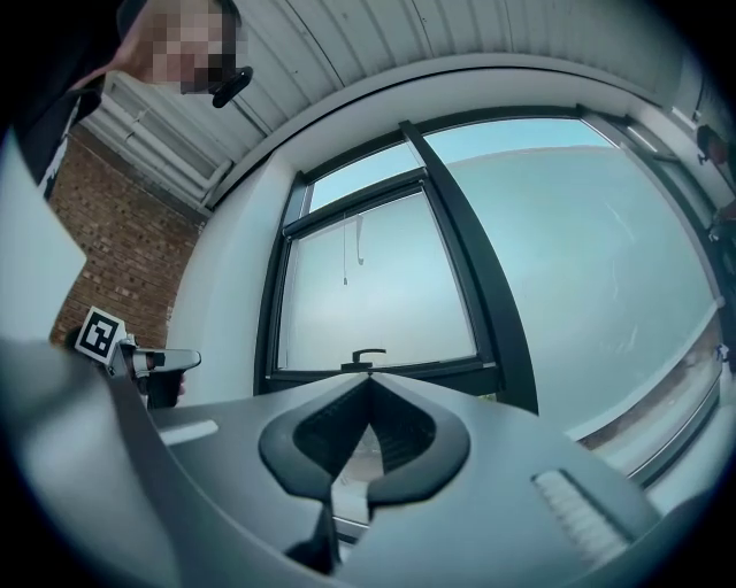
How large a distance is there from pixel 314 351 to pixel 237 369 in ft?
1.067

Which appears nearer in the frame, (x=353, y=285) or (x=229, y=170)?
(x=353, y=285)

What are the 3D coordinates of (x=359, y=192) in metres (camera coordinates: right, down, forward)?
(-0.062, -0.454, 0.752)

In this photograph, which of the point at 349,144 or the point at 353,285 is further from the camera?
the point at 349,144

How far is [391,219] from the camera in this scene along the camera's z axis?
2.432ft

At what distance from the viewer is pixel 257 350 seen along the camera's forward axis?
0.635 metres

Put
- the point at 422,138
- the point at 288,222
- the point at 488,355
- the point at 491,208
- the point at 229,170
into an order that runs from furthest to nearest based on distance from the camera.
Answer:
the point at 229,170 > the point at 288,222 > the point at 422,138 > the point at 491,208 > the point at 488,355

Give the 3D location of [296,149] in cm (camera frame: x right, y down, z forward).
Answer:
(-56.7, -103.2, 101.9)

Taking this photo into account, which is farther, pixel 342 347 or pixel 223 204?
pixel 223 204

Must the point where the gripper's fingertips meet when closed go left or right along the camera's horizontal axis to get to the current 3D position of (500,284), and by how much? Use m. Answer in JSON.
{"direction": "right", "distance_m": 0.337}

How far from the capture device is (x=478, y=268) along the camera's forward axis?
0.424 metres

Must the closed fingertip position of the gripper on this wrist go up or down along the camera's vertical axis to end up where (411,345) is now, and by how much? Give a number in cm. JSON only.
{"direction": "down", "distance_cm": 12.5}

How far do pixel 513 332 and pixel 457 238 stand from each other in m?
0.320

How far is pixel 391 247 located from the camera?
68.7 centimetres

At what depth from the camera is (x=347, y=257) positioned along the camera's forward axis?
0.756 meters

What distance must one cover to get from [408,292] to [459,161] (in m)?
0.745

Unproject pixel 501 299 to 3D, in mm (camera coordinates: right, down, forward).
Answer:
(323, 27, 374)

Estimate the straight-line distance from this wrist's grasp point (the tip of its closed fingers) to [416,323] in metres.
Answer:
0.464

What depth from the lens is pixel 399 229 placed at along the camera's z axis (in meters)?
0.705

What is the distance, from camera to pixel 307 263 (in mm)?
855

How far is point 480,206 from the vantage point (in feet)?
1.889

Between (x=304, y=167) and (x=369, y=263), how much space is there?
1111mm

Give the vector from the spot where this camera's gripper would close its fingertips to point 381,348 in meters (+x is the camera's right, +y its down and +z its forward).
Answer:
(0.036, 0.146, 0.447)

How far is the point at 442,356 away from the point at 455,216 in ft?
1.448

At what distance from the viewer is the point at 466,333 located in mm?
470

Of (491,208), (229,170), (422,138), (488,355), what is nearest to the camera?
(488,355)

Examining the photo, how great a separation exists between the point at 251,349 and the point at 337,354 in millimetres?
387
